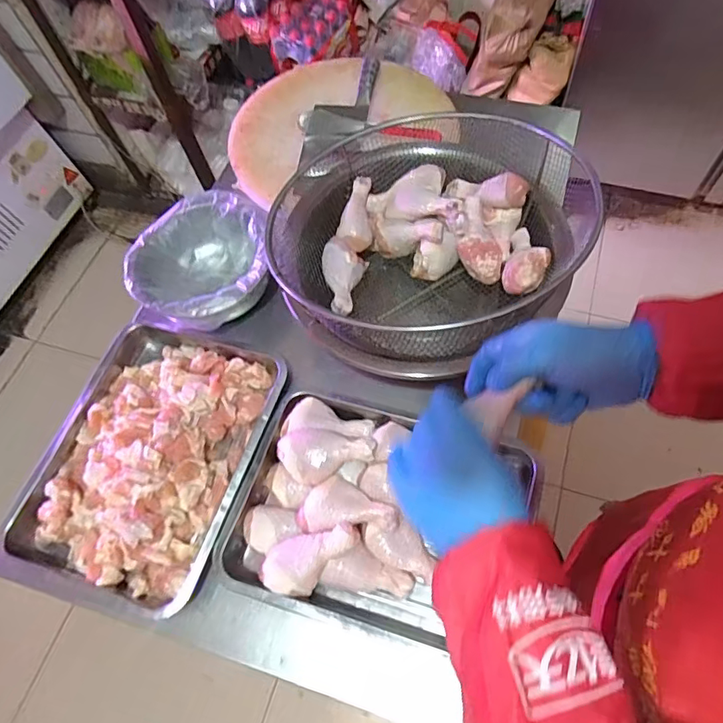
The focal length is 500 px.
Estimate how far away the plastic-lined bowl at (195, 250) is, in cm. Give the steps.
Edge pixels: (122, 268), (268, 268)
Real span ≈ 21.8 cm
Apparent span = 268 - 122 = 146 px
Depth = focal length * real span / apparent span = 500 * 21.8 / 146 = 74.7 cm
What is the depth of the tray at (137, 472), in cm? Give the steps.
Edge pixels: (179, 330), (61, 597)
Real span ≈ 37.7 cm
Apparent span = sqrt((179 - 61)^2 + (597 - 330)^2) = 292 px
Depth = focal length * real span / apparent span = 500 * 37.7 / 292 = 64.6 cm
